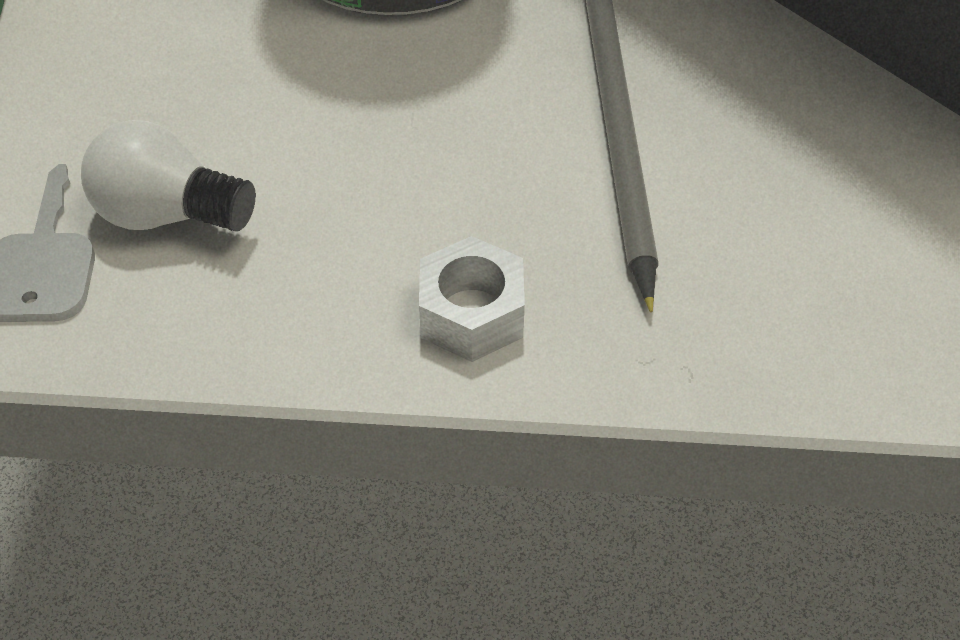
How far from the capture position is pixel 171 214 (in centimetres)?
33.5

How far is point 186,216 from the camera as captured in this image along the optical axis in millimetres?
337

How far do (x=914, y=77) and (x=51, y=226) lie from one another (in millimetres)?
247

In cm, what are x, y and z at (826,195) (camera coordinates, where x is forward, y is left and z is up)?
(35.6, -9.5, 3.4)

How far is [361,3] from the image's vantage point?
394 millimetres

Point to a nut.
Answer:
[471, 274]

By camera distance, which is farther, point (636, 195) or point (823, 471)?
point (636, 195)

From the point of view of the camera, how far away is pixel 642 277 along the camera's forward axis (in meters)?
0.33

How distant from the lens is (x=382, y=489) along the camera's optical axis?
1.22 metres

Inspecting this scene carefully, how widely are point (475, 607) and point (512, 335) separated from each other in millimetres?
859

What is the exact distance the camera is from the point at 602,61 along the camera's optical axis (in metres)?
0.38

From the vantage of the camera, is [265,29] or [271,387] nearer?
[271,387]

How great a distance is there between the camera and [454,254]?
326 millimetres

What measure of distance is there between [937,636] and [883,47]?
87.0 cm

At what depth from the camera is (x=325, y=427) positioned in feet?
1.04

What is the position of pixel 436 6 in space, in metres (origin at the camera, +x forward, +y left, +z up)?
(0.397, 0.013, 0.095)

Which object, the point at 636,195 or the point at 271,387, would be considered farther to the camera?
the point at 636,195

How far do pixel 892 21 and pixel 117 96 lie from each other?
225 mm

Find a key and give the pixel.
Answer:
(45, 264)
